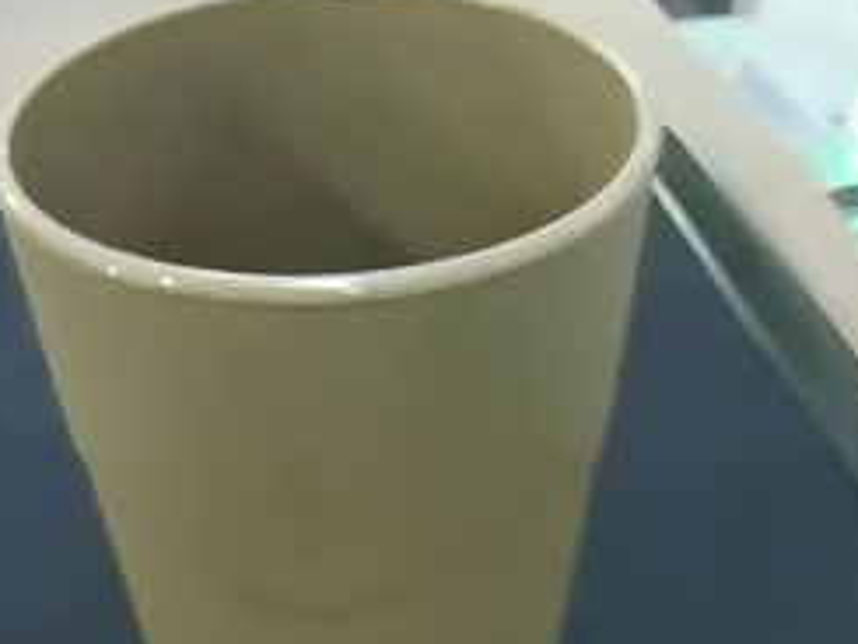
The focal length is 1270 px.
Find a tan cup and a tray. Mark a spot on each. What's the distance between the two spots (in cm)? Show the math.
Tan cup: at (327, 225), depth ~ 20.5 cm
Tray: at (779, 540), depth ~ 29.8 cm
Difference across the image ~ 13.3 cm
Depth difference = 29.8 - 20.5 = 9.3 cm
Total distance = sqrt(difference across the image**2 + depth difference**2) = sqrt(13.3**2 + 9.3**2) = 16.2 cm
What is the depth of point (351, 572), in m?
0.156
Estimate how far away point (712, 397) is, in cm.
34.4
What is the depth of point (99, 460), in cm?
16.4
